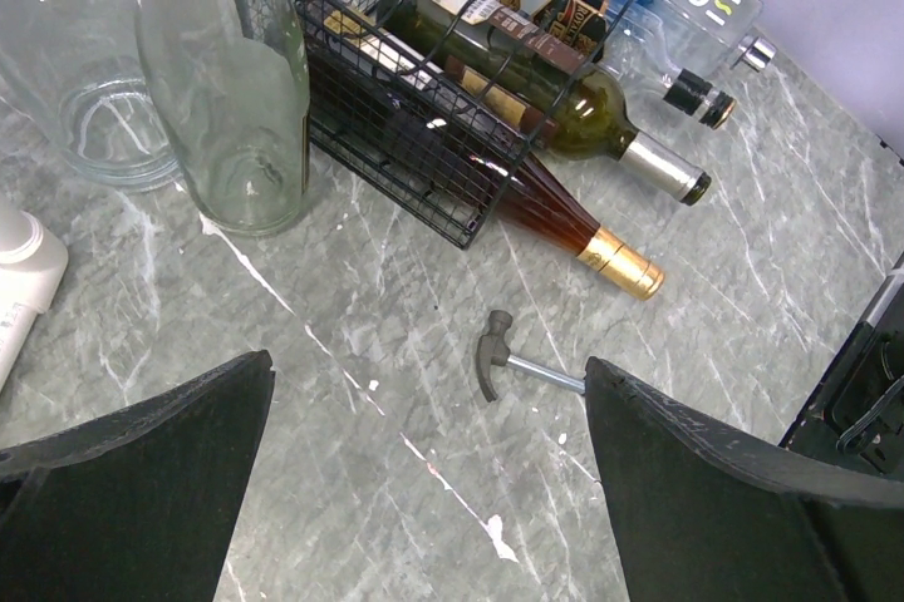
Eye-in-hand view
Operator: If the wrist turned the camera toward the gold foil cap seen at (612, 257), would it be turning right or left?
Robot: Right.
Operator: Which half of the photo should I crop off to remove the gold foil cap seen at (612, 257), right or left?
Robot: Right.
